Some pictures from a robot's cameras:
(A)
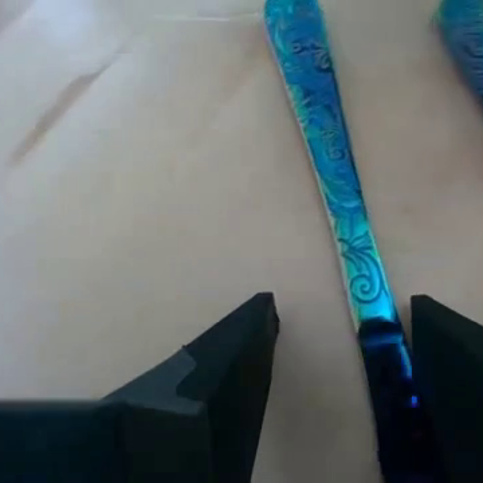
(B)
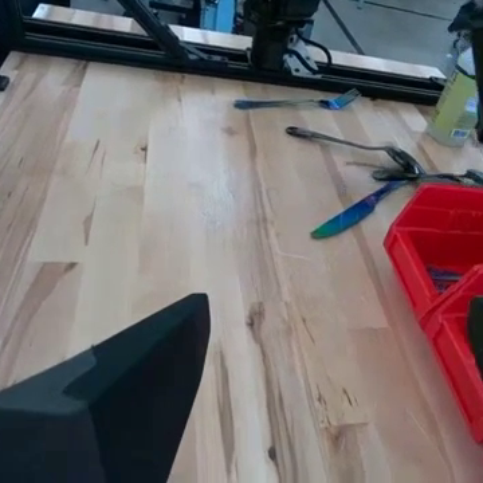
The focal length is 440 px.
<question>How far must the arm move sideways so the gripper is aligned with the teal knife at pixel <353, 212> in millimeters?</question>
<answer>right by 48</answer>
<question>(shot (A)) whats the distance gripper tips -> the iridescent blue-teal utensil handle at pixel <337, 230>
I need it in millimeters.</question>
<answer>21</answer>
